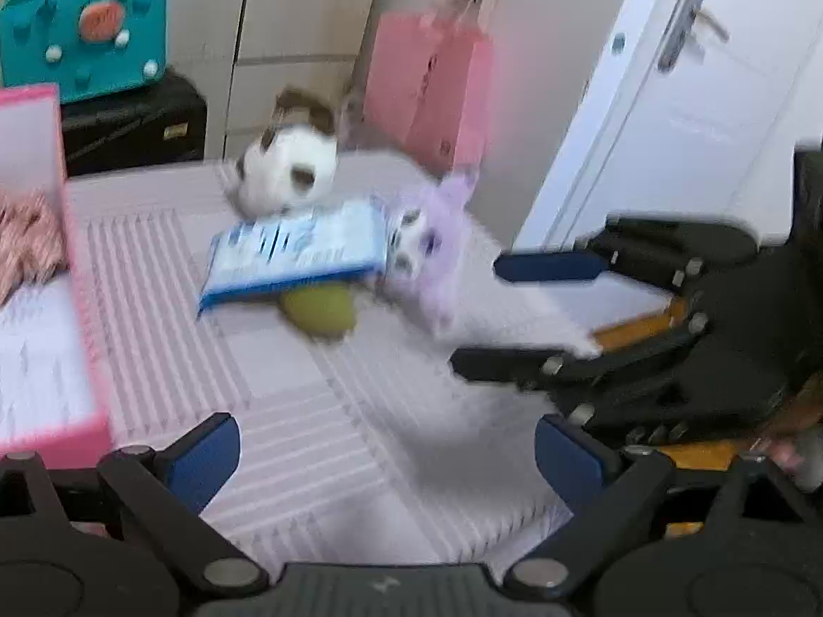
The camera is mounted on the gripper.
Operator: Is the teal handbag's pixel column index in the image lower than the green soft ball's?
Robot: yes
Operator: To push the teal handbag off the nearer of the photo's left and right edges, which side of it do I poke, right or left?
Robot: right
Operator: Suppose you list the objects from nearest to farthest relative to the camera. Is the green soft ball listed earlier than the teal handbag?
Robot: yes
